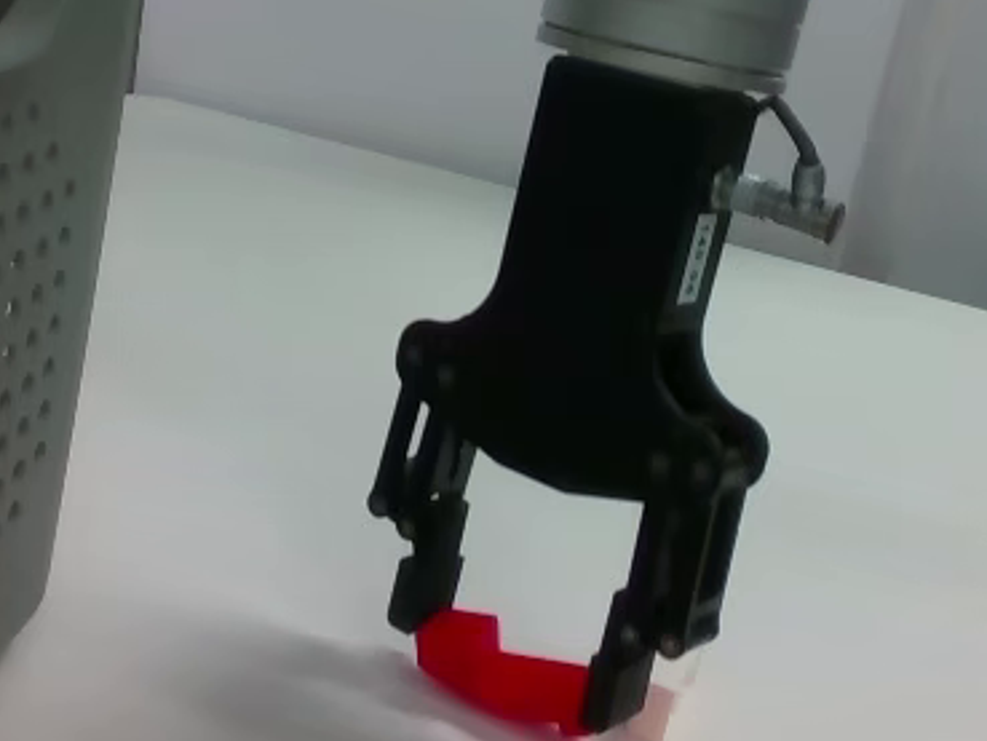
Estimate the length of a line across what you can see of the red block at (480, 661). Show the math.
Real span ≈ 4.4 cm
Opposite edges: (420, 629), (578, 713)
Span in the image = sqrt((578 - 420)^2 + (713 - 629)^2) = 179 px
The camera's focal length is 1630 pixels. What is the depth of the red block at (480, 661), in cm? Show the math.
Distance from the camera = focal length * real span / span in the image = 1630 * 4.4 / 179 = 40.1 cm
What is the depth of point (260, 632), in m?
0.413
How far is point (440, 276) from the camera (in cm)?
69.6
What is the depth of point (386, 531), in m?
0.474
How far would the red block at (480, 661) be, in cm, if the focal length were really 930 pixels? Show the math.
Distance from the camera = focal length * real span / span in the image = 930 * 4.4 / 179 = 22.9 cm
